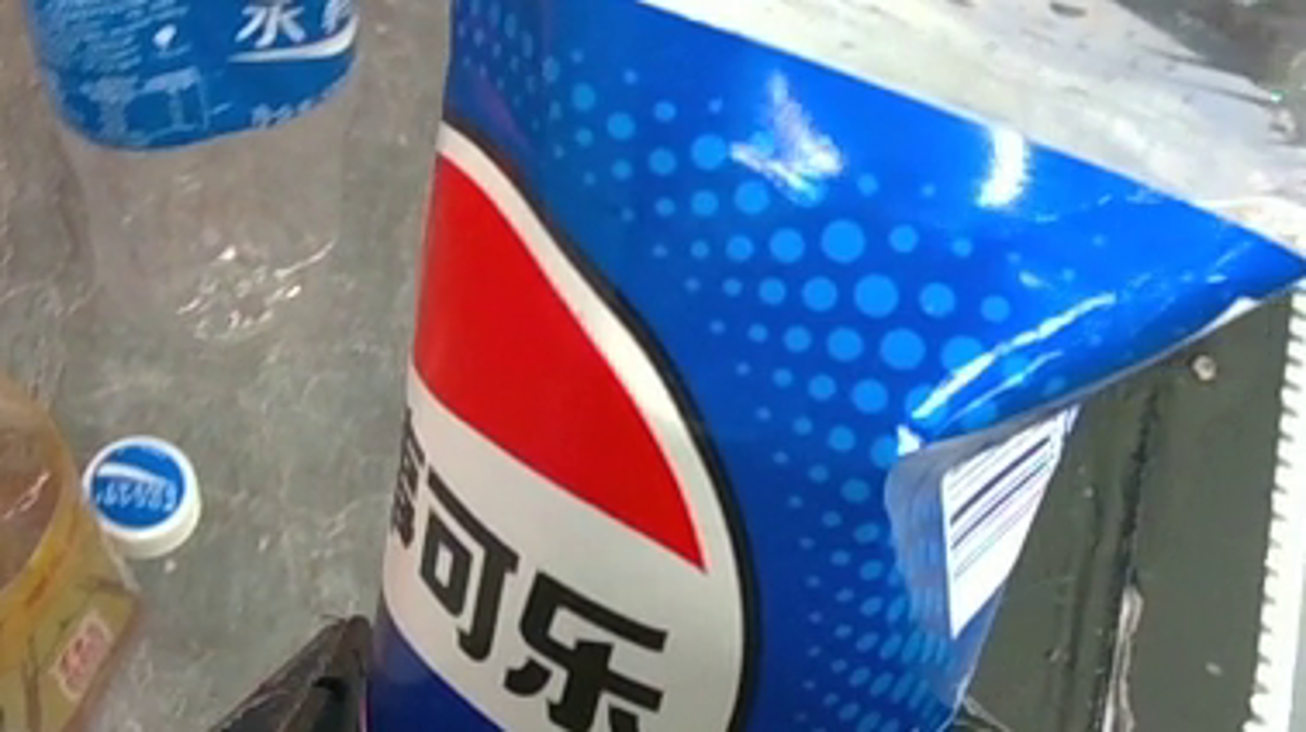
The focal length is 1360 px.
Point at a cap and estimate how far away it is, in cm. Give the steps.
Position in the image: (143, 492)
Opposite edges: (120, 443), (174, 551)
Apparent span = sqrt((174 - 120)^2 + (551 - 443)^2) = 121 px
Physical span ≈ 3.2 cm
Distance from the camera = focal length * physical span / apparent span = 1360 * 3.2 / 121 = 36.0 cm
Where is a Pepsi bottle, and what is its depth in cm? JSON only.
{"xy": [948, 18], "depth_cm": 7.4}
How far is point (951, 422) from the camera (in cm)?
7.5
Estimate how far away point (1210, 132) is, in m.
0.075
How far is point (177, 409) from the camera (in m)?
0.386
